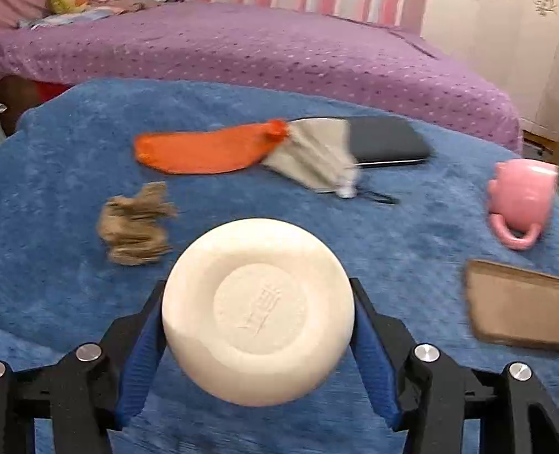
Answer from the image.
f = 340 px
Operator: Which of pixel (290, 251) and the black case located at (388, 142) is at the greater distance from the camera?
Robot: the black case located at (388, 142)
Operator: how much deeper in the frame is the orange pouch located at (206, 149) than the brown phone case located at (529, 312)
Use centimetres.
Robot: 10.3 centimetres
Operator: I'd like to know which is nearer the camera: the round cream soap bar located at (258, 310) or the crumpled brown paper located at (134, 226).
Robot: the round cream soap bar
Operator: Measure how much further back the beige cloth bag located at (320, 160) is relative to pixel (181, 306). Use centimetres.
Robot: 20.4 centimetres
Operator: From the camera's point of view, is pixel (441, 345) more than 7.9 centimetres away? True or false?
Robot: true
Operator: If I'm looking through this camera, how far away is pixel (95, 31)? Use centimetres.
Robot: 99.4 centimetres
